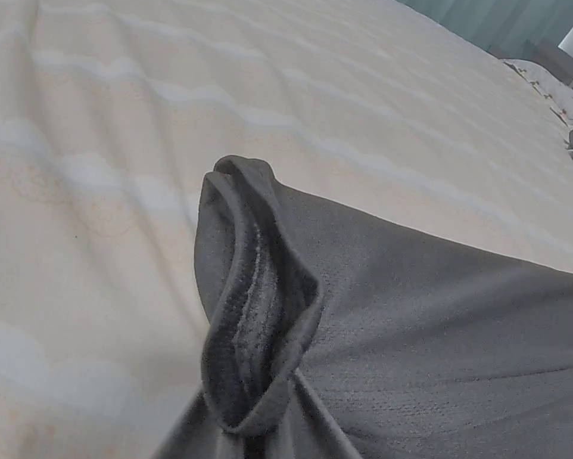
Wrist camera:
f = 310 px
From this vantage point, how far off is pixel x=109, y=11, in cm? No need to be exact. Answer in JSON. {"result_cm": 18}
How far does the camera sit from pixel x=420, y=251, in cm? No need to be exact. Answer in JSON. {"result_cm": 16}
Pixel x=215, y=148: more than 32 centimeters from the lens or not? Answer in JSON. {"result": false}
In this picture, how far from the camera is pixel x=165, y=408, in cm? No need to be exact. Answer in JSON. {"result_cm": 8}
